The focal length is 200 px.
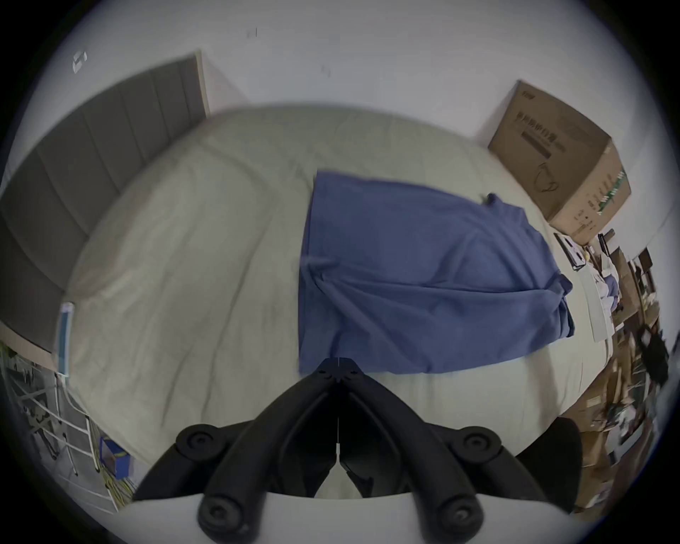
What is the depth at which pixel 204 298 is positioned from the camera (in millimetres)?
220

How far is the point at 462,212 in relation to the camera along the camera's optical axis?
369 millimetres

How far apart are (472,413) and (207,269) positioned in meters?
0.410

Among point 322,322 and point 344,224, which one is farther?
point 344,224

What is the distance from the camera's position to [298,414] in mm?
57

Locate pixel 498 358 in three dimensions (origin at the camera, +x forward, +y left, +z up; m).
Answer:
(0.220, -0.234, -0.127)

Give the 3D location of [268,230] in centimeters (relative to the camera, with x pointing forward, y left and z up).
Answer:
(28.3, 10.7, 6.3)

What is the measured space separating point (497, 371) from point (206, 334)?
0.398 metres

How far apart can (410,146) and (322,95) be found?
53.6 cm

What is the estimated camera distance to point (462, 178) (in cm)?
45.6

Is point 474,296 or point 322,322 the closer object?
point 322,322

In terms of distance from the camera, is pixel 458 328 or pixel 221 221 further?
pixel 221 221

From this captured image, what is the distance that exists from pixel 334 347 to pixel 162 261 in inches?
11.57

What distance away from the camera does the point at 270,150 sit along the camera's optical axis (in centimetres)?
41.1

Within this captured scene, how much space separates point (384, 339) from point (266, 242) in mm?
203

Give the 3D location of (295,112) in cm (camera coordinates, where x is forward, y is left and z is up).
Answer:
(59.7, 17.1, 61.0)

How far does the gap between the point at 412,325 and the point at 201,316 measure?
10.28 inches

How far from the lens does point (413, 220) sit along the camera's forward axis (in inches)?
12.91

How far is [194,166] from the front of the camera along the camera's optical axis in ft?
1.215

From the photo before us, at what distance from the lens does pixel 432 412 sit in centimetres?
18.5

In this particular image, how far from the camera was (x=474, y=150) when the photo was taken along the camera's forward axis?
0.651 meters
